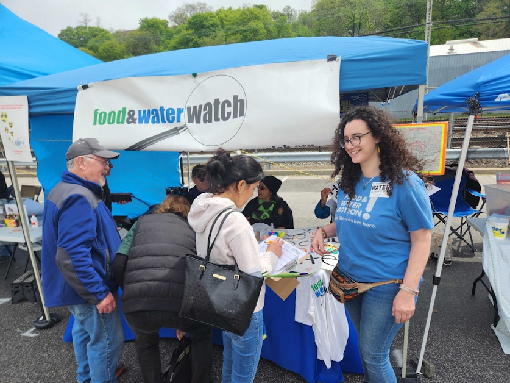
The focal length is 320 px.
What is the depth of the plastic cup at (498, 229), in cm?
259.8
